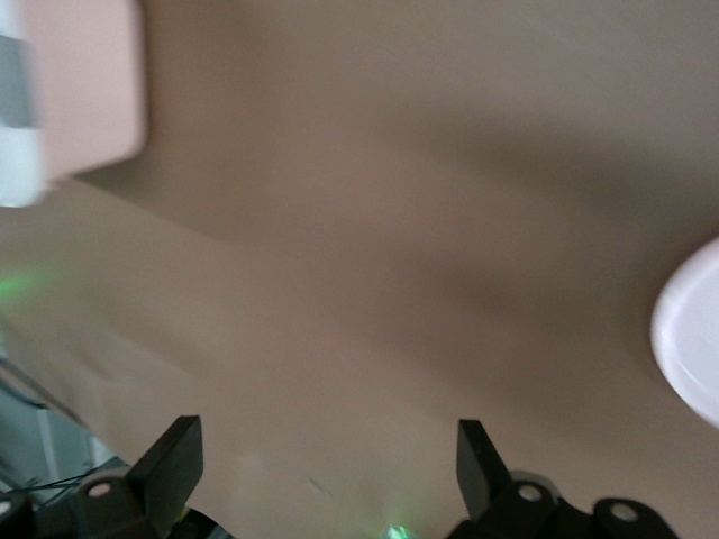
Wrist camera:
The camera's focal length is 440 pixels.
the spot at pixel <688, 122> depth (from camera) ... 293 millimetres
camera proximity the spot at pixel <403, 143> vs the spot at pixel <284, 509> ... the spot at pixel <403, 143>
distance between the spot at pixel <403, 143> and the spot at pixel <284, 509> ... 574 millimetres
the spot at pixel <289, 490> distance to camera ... 636 millimetres
